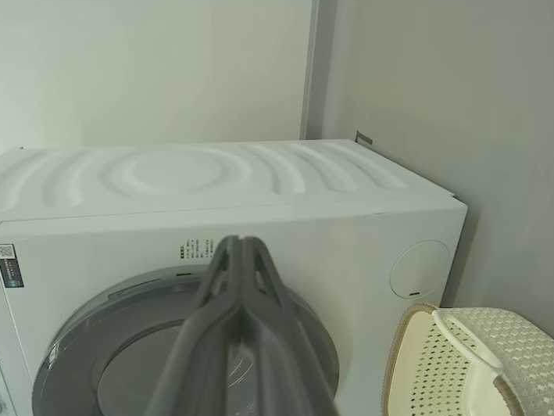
Of pixel (101, 69) and pixel (334, 300), nearest the camera position is pixel (334, 300).
Of pixel (345, 265) and pixel (109, 116), nearest the camera position is pixel (345, 265).
Of pixel (279, 43) and pixel (74, 8), nearest the camera position is pixel (74, 8).
In this image, the depth of pixel (115, 108) is roughly 991 mm.
